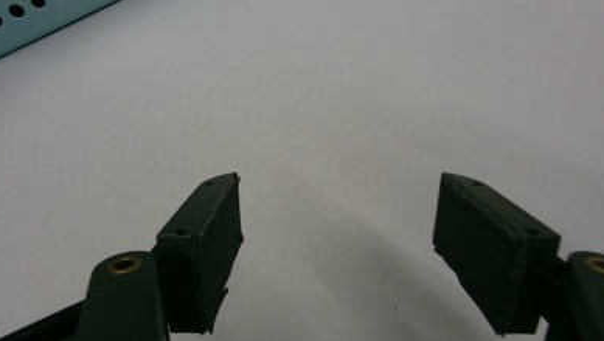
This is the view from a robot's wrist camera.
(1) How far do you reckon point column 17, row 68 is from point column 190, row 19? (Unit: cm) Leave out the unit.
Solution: 12.2
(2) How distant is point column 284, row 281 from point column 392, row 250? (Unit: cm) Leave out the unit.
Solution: 4.3
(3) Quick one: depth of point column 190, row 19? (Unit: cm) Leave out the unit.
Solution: 24.9
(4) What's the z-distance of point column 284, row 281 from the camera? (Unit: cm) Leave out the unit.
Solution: 13.0
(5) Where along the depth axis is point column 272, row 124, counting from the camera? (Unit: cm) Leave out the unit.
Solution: 17.8
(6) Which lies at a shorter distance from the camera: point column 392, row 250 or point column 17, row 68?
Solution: point column 392, row 250
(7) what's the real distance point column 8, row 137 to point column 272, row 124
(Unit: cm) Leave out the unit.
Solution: 15.4
